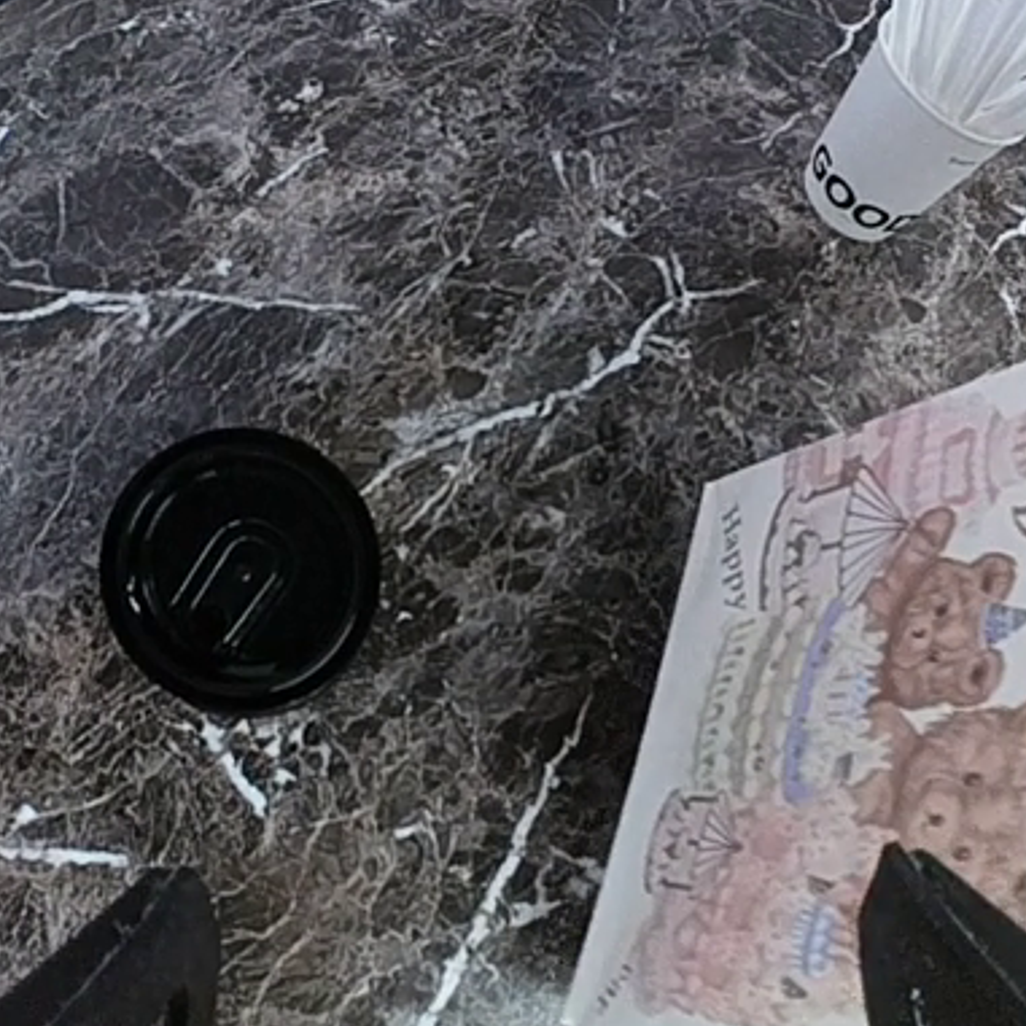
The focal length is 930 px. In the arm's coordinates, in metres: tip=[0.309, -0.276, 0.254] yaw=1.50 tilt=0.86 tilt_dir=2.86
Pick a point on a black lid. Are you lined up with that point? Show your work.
Black lid: at (241, 561)
Spot straight below the gripper: (378, 847)
Offset right in the picture ≈ -0.052 m
Offset up in the picture ≈ 0.092 m
Picture right, in the arm's axes = (cos(yaw), sin(yaw)) = (cos(1.50), sin(1.50)) = (0.071, 0.997)
Picture up, in the arm's axes = (-sin(yaw), cos(yaw)) = (-0.997, 0.071)
Move = offset right · picture right + offset up · picture up = -0.052 · (0.071, 0.997) + 0.092 · (-0.997, 0.071) = (-0.095, -0.045) m
New position = tip + move = (0.309, -0.276) + (-0.095, -0.045) = (0.214, -0.321) m
Distance to move = √((-0.095)² + (-0.045)²) = 0.105 m
Lined up (within 0.02 m)? 0.105 ≥ 0.02, so no
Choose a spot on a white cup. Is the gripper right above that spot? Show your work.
White cup: at (887, 157)
Spot straight below the gripper: (378, 847)
Offset right in the picture ≈ 0.219 m
Offset up in the picture ≈ 0.295 m
Picture right, in the arm's axes = (cos(yaw), sin(yaw)) = (cos(1.50), sin(1.50)) = (0.071, 0.997)
Picture up, in the arm's axes = (-sin(yaw), cos(yaw)) = (-0.997, 0.071)
Move = offset right · picture right + offset up · picture up = 0.219 · (0.071, 0.997) + 0.295 · (-0.997, 0.071) = (-0.279, 0.239) m
New position = tip + move = (0.309, -0.276) + (-0.279, 0.239) = (0.030, -0.037) m
Distance to move = √((-0.279)² + 0.239²) = 0.367 m
Lined up (within 0.02 m)? 0.367 ≥ 0.02, so no
